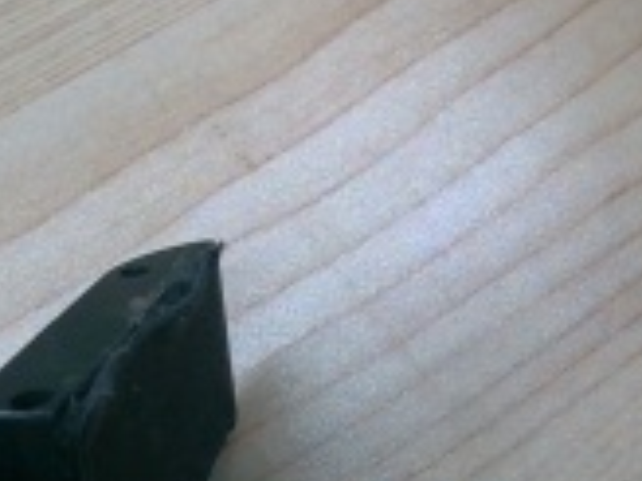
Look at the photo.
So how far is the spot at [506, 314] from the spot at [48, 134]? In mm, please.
70

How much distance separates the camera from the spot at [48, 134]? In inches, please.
5.1

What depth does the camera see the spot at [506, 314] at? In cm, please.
10.6

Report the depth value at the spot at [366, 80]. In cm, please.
12.8

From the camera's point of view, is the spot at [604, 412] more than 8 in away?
No

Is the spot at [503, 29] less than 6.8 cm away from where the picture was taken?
No

